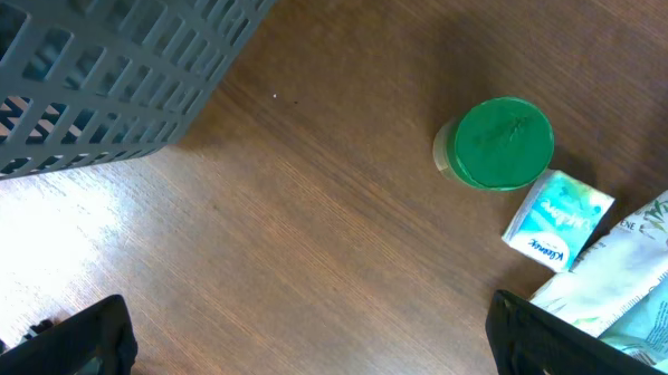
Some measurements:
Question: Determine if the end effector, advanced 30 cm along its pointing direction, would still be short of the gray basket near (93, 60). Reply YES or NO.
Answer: NO.

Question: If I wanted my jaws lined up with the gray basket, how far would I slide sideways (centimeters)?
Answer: Left by 11.3 cm.

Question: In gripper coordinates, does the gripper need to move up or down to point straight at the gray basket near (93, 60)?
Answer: Up.

